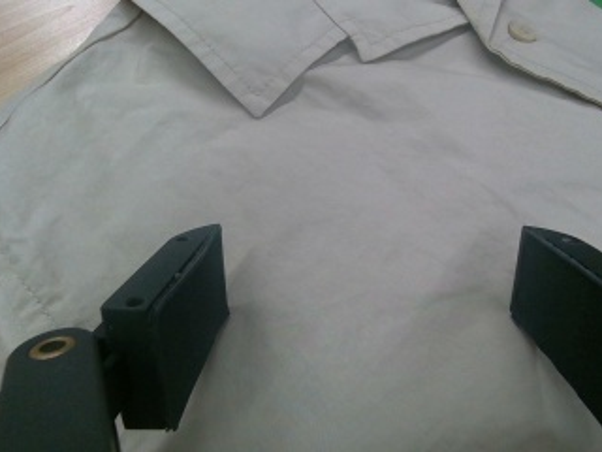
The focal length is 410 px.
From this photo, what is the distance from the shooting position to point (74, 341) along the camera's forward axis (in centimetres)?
6.5

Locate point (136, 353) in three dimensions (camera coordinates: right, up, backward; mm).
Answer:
(-25, -20, -65)

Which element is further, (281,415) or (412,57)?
(412,57)

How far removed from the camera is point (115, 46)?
6.04 inches

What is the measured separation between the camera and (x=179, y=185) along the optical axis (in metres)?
0.122

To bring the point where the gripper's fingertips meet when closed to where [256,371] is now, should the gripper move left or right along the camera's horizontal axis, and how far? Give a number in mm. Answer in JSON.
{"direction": "left", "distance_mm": 29}

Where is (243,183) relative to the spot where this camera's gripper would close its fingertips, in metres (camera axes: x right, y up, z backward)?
(-0.035, 0.020, -0.009)

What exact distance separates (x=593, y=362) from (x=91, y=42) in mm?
177

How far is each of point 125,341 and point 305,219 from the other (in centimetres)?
6.0

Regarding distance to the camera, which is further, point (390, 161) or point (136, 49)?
point (136, 49)

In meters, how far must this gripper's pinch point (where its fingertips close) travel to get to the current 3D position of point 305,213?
0.020

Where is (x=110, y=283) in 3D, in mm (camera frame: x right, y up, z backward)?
(-49, -15, -108)

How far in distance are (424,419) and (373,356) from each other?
0.055 feet

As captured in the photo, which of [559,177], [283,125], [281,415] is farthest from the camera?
[283,125]

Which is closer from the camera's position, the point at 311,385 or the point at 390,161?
the point at 311,385

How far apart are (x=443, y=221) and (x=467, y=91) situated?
1.94 inches

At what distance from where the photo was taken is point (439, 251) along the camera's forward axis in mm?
105

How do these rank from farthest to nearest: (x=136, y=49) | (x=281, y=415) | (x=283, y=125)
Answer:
(x=136, y=49), (x=283, y=125), (x=281, y=415)

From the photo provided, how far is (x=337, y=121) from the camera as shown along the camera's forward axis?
0.130 meters

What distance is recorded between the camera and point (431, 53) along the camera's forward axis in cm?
14.0

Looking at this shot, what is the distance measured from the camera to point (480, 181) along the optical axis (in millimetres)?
114

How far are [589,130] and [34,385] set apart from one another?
145 mm

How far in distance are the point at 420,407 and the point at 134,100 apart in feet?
0.416

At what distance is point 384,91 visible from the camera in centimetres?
13.2

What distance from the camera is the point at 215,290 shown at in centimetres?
8.6

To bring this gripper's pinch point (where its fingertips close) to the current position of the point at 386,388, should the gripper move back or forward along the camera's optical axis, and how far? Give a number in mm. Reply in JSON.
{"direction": "back", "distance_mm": 22}

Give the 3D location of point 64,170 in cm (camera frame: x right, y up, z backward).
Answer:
(-7.0, 1.6, -12.6)
